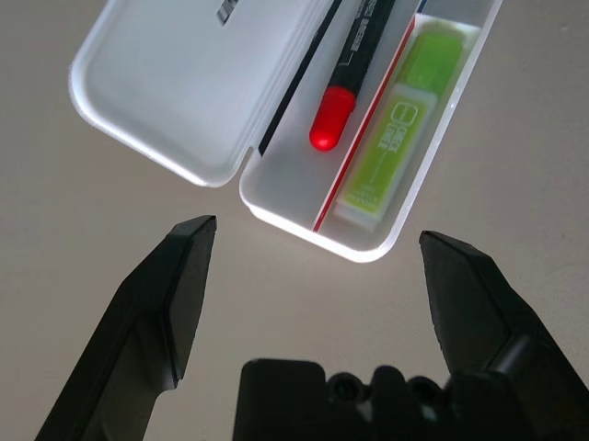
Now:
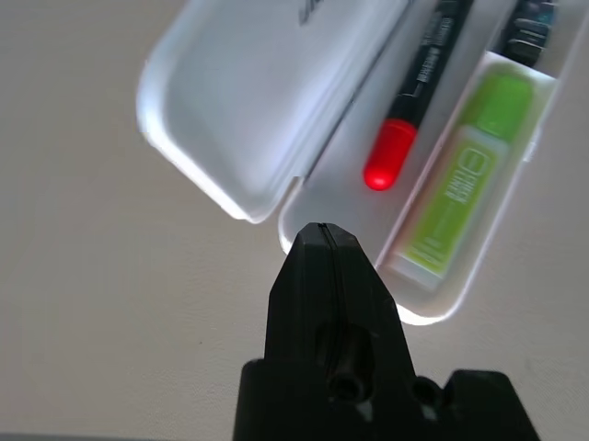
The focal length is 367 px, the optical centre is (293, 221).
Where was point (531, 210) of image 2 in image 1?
[464, 151]
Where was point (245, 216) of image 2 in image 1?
[205, 181]
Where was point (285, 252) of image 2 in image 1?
[250, 211]
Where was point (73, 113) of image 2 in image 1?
[83, 121]
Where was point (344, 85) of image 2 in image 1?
[290, 65]
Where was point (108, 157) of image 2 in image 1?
[111, 153]
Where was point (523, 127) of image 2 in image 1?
[449, 77]
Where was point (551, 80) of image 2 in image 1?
[476, 30]
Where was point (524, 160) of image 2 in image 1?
[450, 106]
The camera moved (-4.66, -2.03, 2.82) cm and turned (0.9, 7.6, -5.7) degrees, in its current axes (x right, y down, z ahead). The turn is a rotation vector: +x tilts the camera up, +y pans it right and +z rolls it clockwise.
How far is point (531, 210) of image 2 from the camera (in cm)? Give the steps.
Match in image 1: (464, 151)
Lens distortion: small
Corrected for the turn = (464, 151) rotated by (-0.9, -7.6, 5.7) degrees = (413, 174)
Disparity in x = 413 - 531 = -118 px
Pixels from centre = 413 - 293 = 120 px
Depth = (focal length * move right - pixels from centre * move ahead) / disparity = (367 * (-4.66) - 120 * 2.82) / (-118) = (-1710.22 - 338.4) / (-118) = -2048.62 / (-118) = 17.4 cm
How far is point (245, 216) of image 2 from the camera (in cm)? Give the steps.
Match in image 1: (205, 181)
Lens distortion: small
Corrected for the turn = (205, 181) rotated by (-0.9, -7.6, 5.7) degrees = (156, 174)
Disparity in x = 156 - 245 = -89 px
Pixels from centre = 156 - 293 = -137 px
Depth = (focal length * move right - pixels from centre * move ahead) / disparity = (367 * (-4.66) - (-137) * 2.82) / (-89) = (-1710.22 - (-386.34)) / (-89) = -1323.88 / (-89) = 14.9 cm
